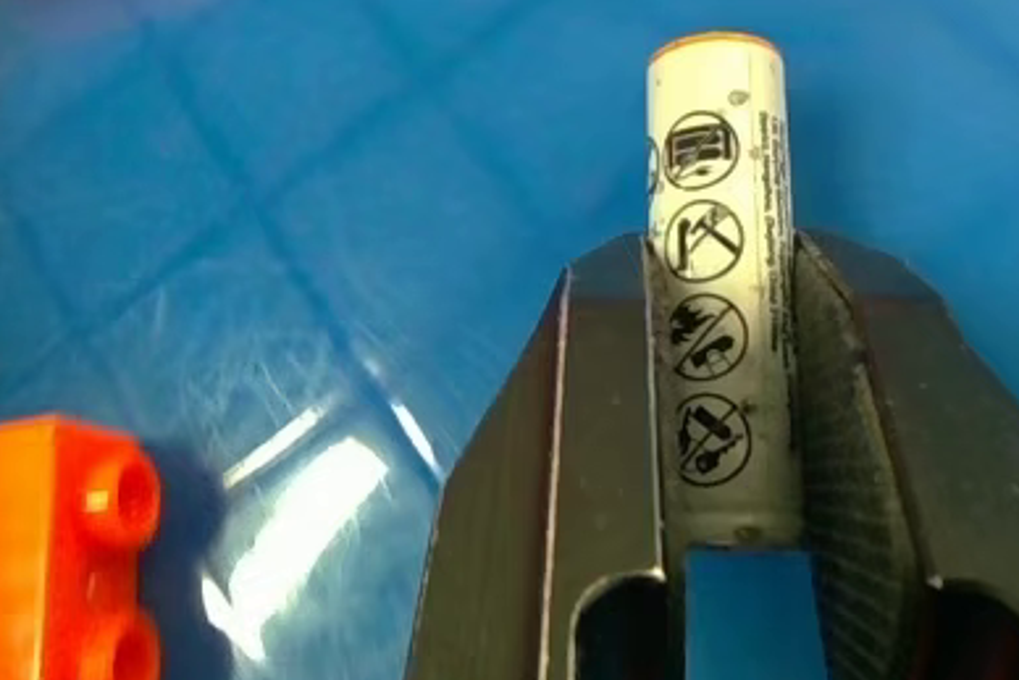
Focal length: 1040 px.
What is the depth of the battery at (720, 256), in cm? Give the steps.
Real size ≈ 4.8 cm
Opposite edges: (714, 35), (728, 547)
Size in the image = √((728 - 714)² + (547 - 35)²) = 512 px
Distance = focal length · real size / size in the image = 1040 · 4.8 / 512 = 9.8 cm
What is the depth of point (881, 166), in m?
0.114
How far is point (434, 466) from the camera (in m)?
0.109
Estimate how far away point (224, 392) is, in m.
0.115
